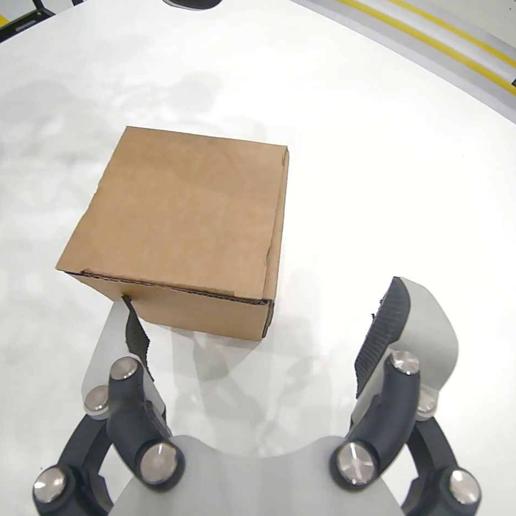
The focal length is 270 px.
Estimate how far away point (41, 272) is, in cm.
19.0
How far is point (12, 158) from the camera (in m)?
0.23
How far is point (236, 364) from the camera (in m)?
0.17
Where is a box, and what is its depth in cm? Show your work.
Pixel: (185, 229)
Edges: (81, 218), (280, 245)
Size in the image = √((280 − 81)² + (245 − 218)²) = 201 px
Physical size ≈ 8.4 cm
Distance from the camera = focal length × physical size ÷ size in the image = 270 × 8.4 ÷ 201 = 11.3 cm
